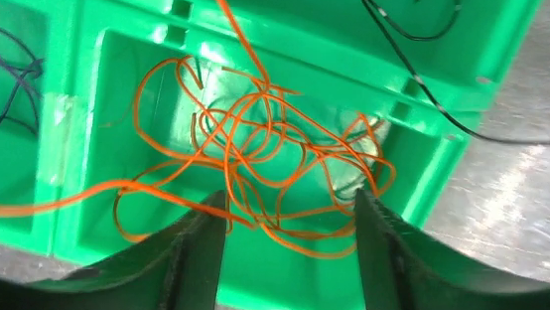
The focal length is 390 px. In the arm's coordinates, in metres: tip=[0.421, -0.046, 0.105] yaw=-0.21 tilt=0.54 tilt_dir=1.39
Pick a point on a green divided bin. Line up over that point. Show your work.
Green divided bin: pixel (16, 170)
Spot straight below the gripper: (293, 136)
Offset right in the picture ~ -0.151 m
Offset up in the picture ~ -0.011 m
Picture right, in the arm's axes = (cos(yaw), sin(yaw)) = (cos(-0.21), sin(-0.21)) = (0.978, -0.208)
Picture up, in the arm's axes = (-sin(yaw), cos(yaw)) = (0.208, 0.978)
Move = offset right * picture right + offset up * picture up = -0.151 * (0.978, -0.208) + (-0.011) * (0.208, 0.978) = (-0.150, 0.021) m
New position = tip + move = (0.421, -0.046) + (-0.150, 0.021) = (0.271, -0.025) m
Distance to move = sqrt((-0.150)**2 + 0.021**2) = 0.151 m
Lined up before the move (within 0.02 m)? 0.151 >= 0.02, so no
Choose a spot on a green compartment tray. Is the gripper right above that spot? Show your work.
Green compartment tray: pixel (481, 41)
Spot straight below the gripper: (293, 136)
Offset right in the picture ~ 0.087 m
Offset up in the picture ~ 0.056 m
Picture right, in the arm's axes = (cos(yaw), sin(yaw)) = (cos(-0.21), sin(-0.21)) = (0.978, -0.208)
Picture up, in the arm's axes = (-sin(yaw), cos(yaw)) = (0.208, 0.978)
Move = offset right * picture right + offset up * picture up = 0.087 * (0.978, -0.208) + 0.056 * (0.208, 0.978) = (0.097, 0.037) m
New position = tip + move = (0.421, -0.046) + (0.097, 0.037) = (0.518, -0.009) m
Distance to move = sqrt(0.097**2 + 0.037**2) = 0.104 m
Lined up (within 0.02 m)? 0.104 >= 0.02, so no
